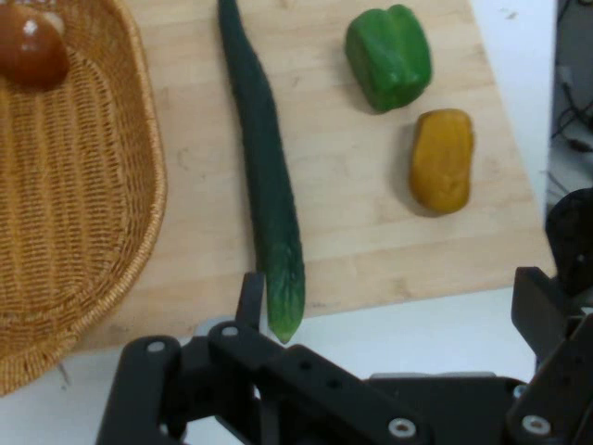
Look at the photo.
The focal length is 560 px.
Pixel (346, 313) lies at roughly 0.48 meters from the camera.
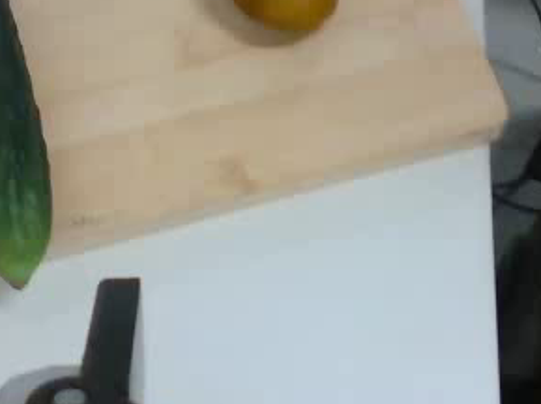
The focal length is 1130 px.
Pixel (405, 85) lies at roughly 0.55 meters from the camera.
